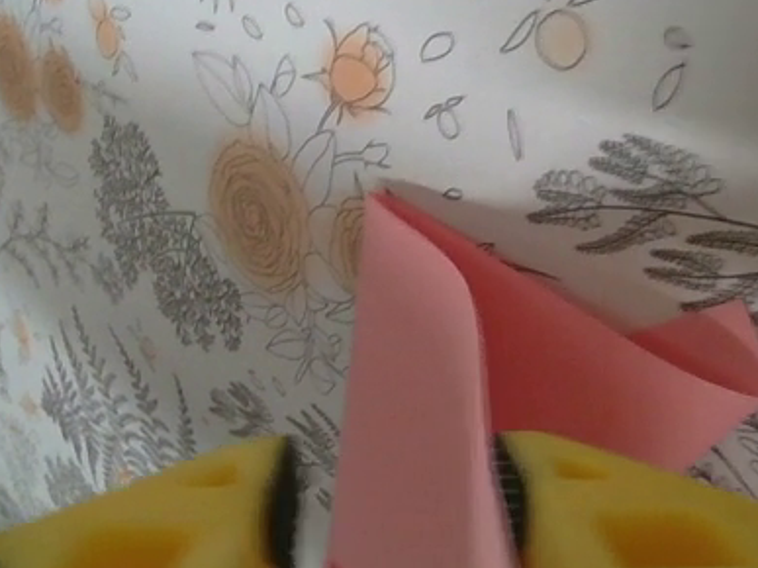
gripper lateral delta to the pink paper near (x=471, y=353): 0.6 inches to the right
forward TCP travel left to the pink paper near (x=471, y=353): 1.7 inches
